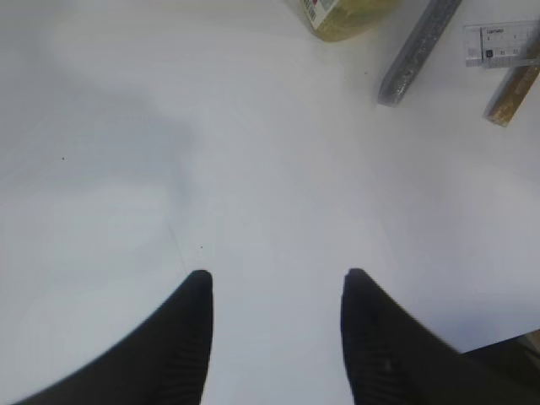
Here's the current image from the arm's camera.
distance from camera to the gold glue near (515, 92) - 31.0cm
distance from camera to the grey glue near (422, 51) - 30.0cm
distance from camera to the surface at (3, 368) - 29.4cm
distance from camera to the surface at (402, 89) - 30.0cm
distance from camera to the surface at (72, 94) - 28.7cm
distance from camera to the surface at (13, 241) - 29.0cm
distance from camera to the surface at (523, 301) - 33.0cm
